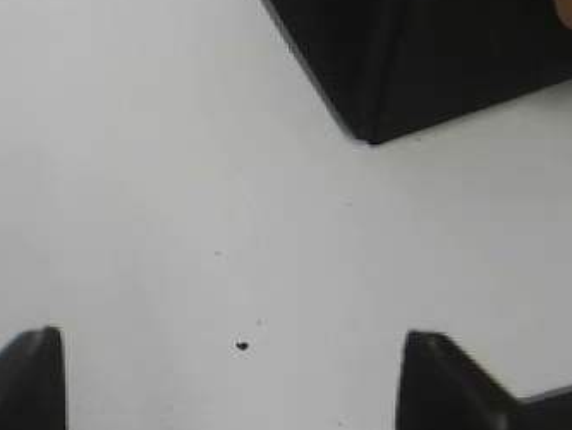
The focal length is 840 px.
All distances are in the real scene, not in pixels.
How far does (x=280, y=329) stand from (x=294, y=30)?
0.15m

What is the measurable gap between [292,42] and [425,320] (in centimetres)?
15.6

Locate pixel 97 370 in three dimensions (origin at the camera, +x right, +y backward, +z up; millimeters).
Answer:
(-76, -341, -63)

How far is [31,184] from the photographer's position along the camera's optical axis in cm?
37.7

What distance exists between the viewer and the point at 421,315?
1.203 feet

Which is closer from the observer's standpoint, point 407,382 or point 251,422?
point 407,382

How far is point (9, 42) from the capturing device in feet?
1.35

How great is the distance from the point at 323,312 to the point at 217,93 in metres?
0.12

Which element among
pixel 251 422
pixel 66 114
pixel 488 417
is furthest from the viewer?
pixel 66 114

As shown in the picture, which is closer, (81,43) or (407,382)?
(407,382)

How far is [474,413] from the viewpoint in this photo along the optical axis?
0.316 ft

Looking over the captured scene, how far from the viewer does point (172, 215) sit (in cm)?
37.7

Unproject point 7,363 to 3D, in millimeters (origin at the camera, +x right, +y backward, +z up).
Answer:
(-34, -103, -18)

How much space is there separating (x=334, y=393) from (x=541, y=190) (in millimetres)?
139

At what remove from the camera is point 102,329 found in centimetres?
34.9

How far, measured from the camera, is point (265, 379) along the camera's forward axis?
0.35 metres

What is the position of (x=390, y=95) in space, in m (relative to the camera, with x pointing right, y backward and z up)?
(0.046, -0.374, 0.053)

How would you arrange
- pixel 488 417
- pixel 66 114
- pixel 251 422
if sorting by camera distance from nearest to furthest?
pixel 488 417 < pixel 251 422 < pixel 66 114

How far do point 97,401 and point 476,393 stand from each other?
0.26m

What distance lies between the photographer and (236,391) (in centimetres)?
34.4

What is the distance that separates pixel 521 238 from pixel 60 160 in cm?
21.1

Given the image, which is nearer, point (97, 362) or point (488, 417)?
point (488, 417)

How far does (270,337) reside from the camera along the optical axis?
0.35 meters
